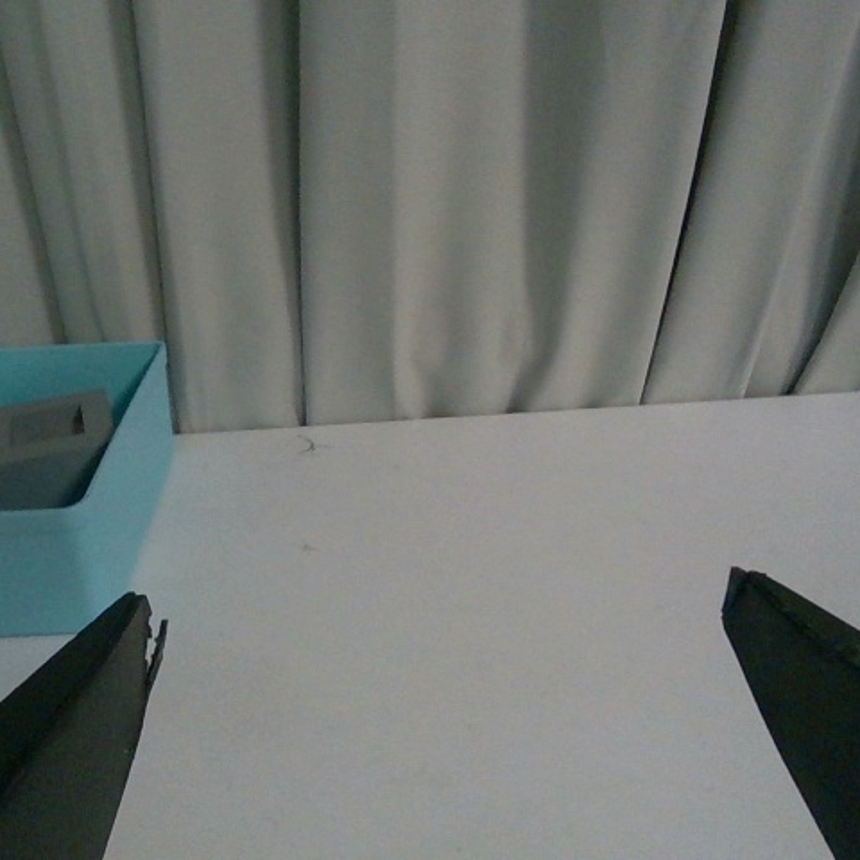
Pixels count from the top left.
* **TCP lateral offset to the blue box near x=51, y=574:** 18.9 cm to the left
* **jaw tips to the blue box near x=51, y=574 forward along the gripper's pointing direction:** 25.2 cm
